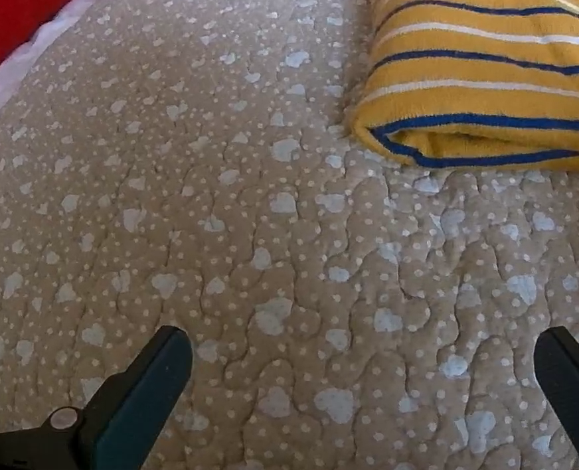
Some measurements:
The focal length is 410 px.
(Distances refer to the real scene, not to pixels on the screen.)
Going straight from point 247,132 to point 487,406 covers 205 millimeters.
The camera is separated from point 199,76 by 299 millimeters.
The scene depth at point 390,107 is 184 millimeters.
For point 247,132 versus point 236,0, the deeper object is point 236,0.
